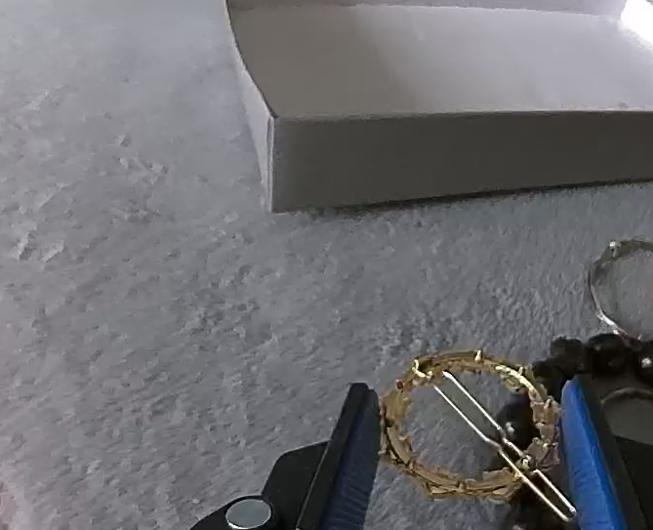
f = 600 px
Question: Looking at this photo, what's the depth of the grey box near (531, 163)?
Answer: 8 in

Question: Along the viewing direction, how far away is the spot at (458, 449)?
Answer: 6 in

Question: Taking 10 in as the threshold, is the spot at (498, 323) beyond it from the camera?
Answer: No

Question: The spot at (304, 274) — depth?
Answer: 7 in

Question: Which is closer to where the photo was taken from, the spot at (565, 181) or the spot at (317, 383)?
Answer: The spot at (317, 383)

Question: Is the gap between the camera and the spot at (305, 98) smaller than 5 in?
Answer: No

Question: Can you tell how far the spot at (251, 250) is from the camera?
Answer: 8 in

